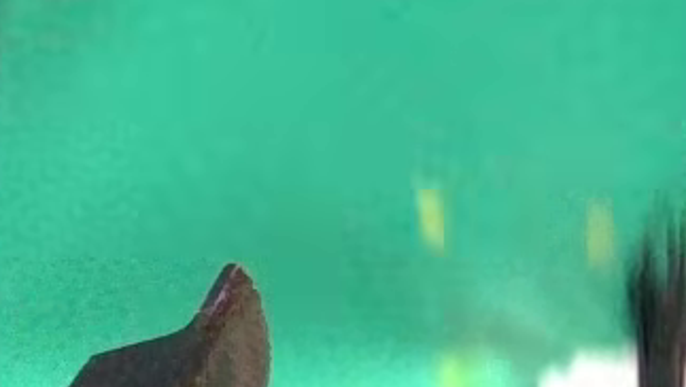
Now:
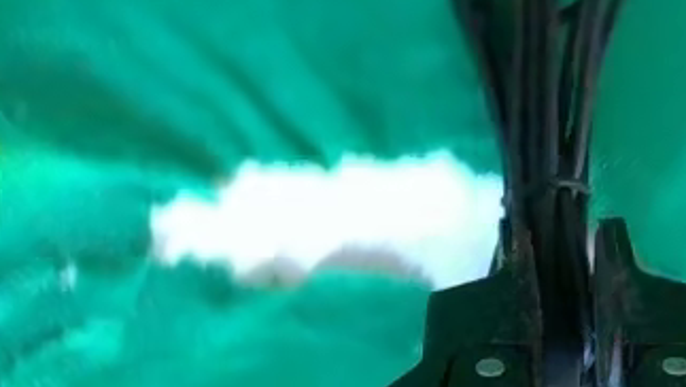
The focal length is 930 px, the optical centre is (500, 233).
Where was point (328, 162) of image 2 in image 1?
[619, 360]
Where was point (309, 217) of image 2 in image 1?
out of view
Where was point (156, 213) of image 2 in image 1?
out of view
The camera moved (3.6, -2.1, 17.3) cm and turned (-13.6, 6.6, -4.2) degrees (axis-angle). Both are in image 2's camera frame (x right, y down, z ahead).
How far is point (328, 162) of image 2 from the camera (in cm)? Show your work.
Same point in image 1: (619, 360)
Lens distortion: small
Without the rotation = (619, 360) rotated by (13.6, -6.6, 4.2) degrees = (509, 142)
Parallax in x = 509 - 328 = 181 px
Pixels from centre = 509 - 500 = 9 px
Depth = (focal length * move right - pixels from centre * move ahead) / parallax = (930 * 3.6 - 9 * 17.3) / 181 = (3348 - 155.7) / 181 = 3192.3 / 181 = 17.6 cm
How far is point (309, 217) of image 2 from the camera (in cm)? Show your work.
Same point in image 1: out of view, so can't triangulate
Depth by eye: about 17.4 cm
